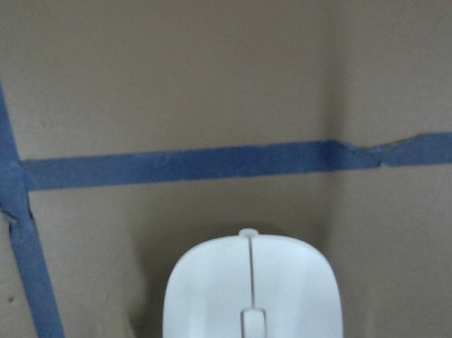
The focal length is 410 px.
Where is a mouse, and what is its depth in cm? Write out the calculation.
Pixel: (252, 329)
Opposite edges: (163, 324), (342, 324)
Span in the image = 342 − 163 = 179 px
Actual span ≈ 5.6 cm
Distance from the camera = focal length × actual span ÷ span in the image = 410 × 5.6 ÷ 179 = 12.8 cm
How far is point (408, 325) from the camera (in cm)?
15.0
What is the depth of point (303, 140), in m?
0.12
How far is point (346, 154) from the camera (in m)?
0.12
